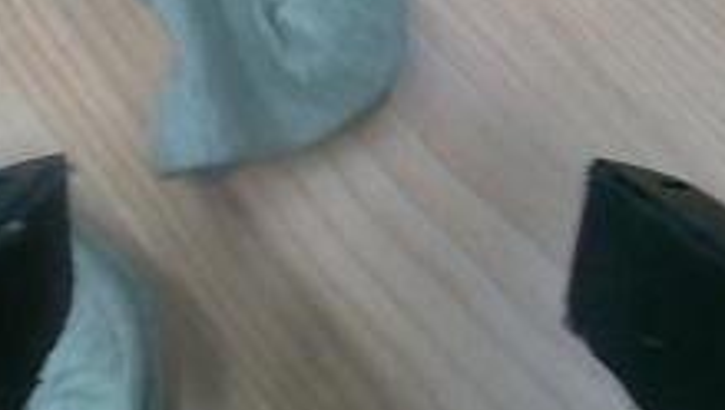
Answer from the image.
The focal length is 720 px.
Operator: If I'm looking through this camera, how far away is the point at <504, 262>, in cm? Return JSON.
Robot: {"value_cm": 17.1}
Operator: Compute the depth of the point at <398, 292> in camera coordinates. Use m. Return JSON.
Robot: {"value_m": 0.165}
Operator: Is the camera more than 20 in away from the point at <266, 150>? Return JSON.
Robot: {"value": false}
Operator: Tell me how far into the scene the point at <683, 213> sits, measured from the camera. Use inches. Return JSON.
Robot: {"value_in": 3.4}
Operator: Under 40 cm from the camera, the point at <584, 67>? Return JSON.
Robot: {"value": true}
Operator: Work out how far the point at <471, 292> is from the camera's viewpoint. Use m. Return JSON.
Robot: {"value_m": 0.168}
